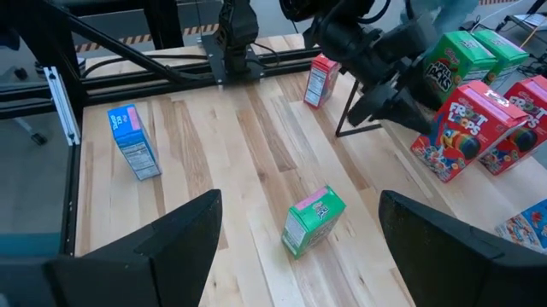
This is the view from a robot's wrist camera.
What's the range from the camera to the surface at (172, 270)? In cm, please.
I'd estimate 6.7 cm.
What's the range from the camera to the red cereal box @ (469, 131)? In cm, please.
I'd estimate 32.9 cm.
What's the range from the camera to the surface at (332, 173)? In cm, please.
I'd estimate 56.5 cm.
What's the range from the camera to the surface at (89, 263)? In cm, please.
I'd estimate 4.1 cm.
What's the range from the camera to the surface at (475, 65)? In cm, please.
I'd estimate 36.7 cm.
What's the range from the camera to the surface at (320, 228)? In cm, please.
I'd estimate 39.0 cm.
